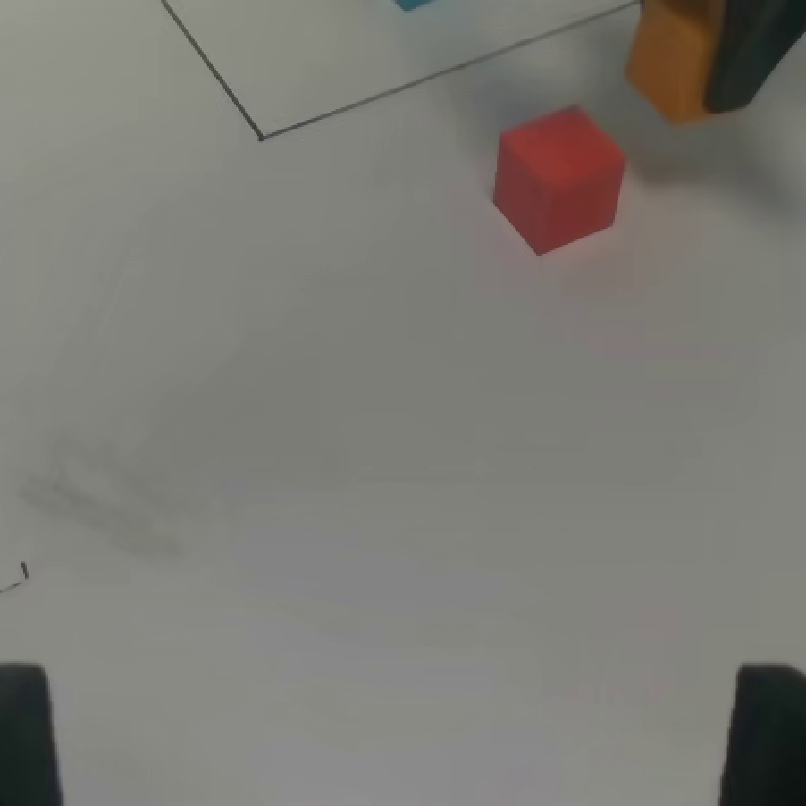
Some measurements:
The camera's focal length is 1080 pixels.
1. Would you mind estimating how wide the red block is (millimetres)? Answer in JSON.
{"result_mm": 59}
2. Which is at less depth: the black rectangle or the red block? Answer in JSON.
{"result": "red block"}
3. Say how far the black rectangle near [260, 133] is from the red block near [560, 176]. Report lengths in millimetres. Answer in JSON.
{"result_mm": 157}
